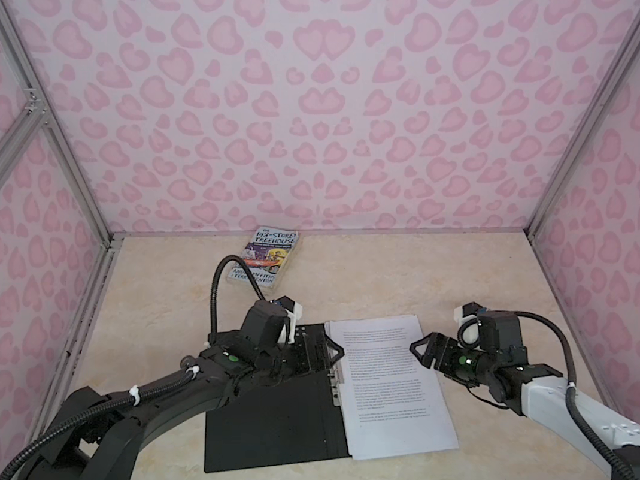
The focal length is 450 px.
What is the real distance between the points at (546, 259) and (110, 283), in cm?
116.3
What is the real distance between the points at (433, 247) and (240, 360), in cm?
72.8
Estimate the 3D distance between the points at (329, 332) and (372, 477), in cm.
31.1
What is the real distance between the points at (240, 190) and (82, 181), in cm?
39.0
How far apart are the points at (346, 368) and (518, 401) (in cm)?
39.3
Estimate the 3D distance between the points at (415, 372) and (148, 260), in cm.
72.9
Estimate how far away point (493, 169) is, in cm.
112.3
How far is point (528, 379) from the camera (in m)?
0.63
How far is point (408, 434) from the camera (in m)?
0.88
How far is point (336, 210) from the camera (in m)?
1.22
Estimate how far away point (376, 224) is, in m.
1.27
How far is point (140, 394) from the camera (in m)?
0.52
